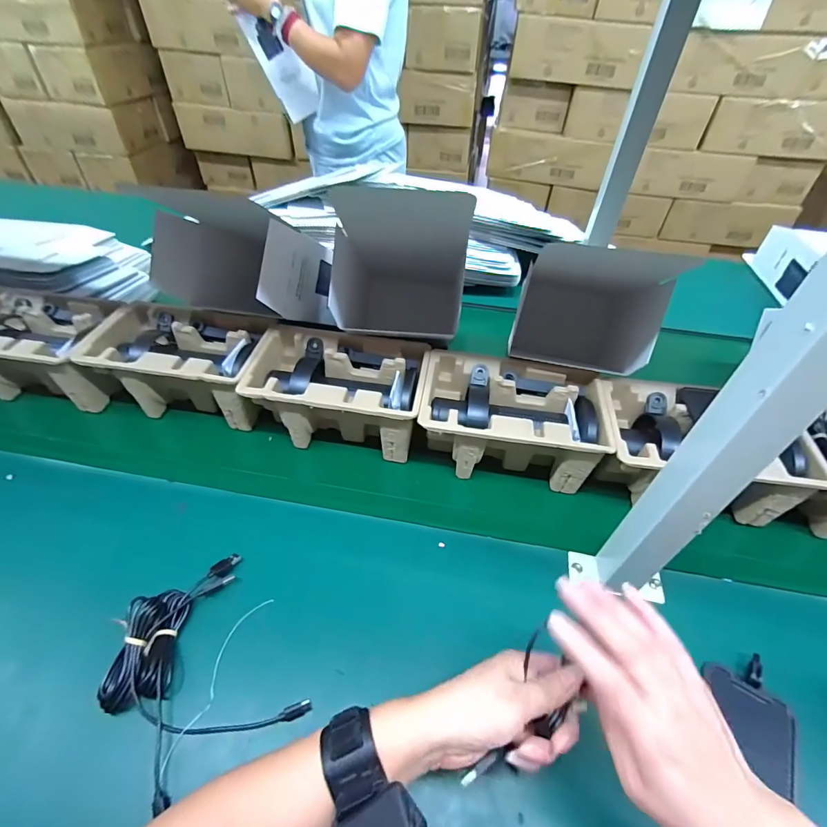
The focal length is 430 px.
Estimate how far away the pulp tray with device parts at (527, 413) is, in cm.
56.3
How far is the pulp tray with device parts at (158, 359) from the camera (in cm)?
62.3
